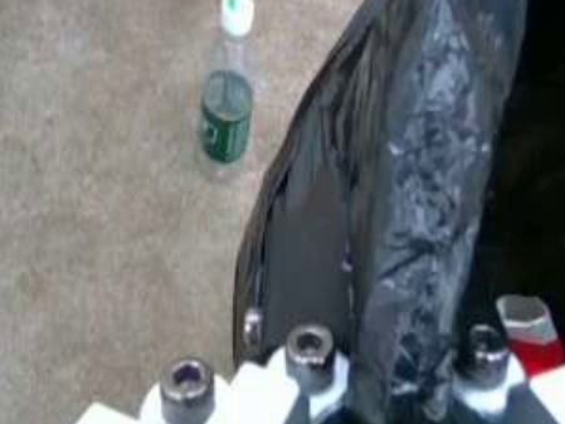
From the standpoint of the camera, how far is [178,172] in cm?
71.5

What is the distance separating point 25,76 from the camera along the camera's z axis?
0.734 m

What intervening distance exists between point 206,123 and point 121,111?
5.23 inches

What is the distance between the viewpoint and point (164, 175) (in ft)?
2.324

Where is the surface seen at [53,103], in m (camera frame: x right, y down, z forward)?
(-0.265, -0.095, 0.724)

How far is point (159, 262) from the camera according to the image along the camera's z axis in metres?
0.654

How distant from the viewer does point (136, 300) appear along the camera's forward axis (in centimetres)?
62.7

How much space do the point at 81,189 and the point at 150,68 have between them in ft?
0.551

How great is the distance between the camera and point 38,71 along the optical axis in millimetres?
742

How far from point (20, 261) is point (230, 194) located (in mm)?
228

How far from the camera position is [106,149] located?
0.709 m

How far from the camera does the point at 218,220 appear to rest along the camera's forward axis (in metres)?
0.694

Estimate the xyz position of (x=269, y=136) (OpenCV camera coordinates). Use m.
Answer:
(-0.014, -0.071, 0.765)

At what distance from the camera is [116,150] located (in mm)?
710

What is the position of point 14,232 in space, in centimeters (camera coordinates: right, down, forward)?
(-27.1, 1.5, 63.5)
